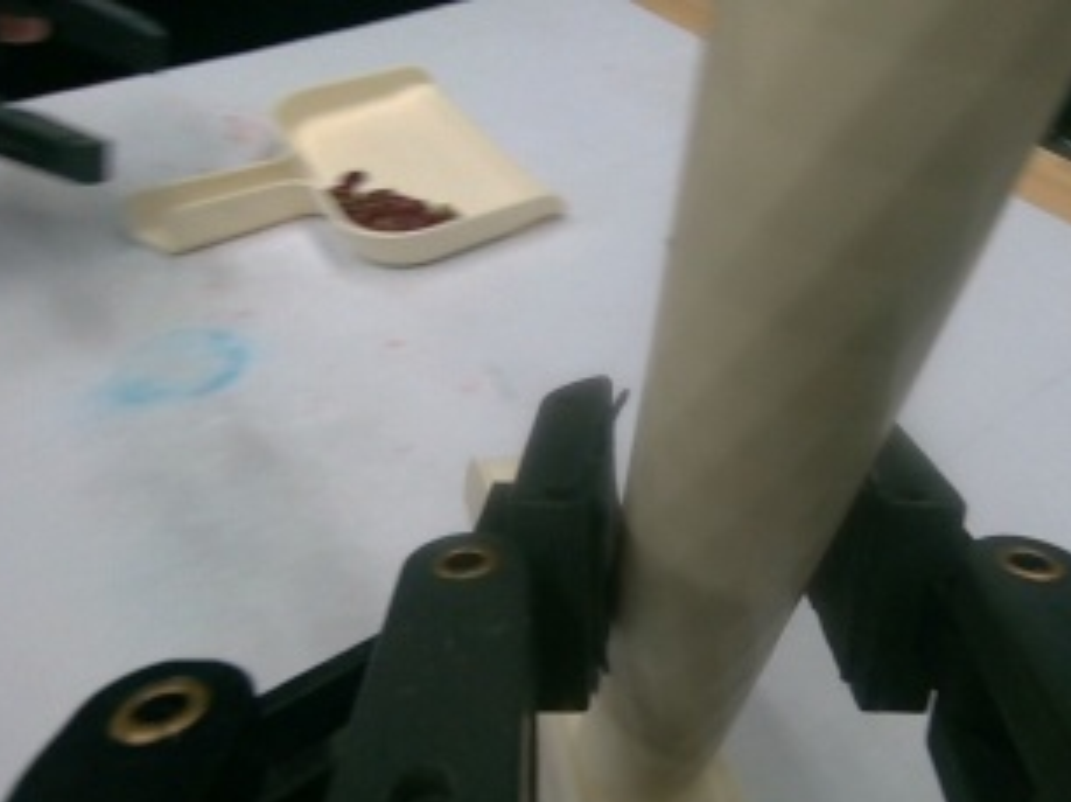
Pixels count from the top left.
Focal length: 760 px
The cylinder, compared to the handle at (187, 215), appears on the right side in the image.
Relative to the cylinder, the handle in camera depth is farther.
